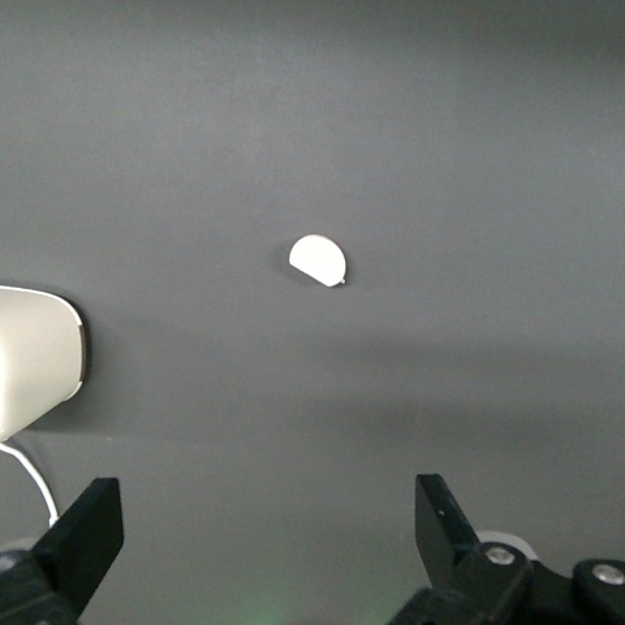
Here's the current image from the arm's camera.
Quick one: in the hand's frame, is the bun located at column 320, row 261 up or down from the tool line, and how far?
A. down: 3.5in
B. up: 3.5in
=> B
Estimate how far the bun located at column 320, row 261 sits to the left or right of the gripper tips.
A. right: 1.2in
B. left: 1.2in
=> A
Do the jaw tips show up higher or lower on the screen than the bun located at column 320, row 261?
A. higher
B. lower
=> B
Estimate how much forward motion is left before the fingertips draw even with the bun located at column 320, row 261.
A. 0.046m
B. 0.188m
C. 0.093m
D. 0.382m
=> D
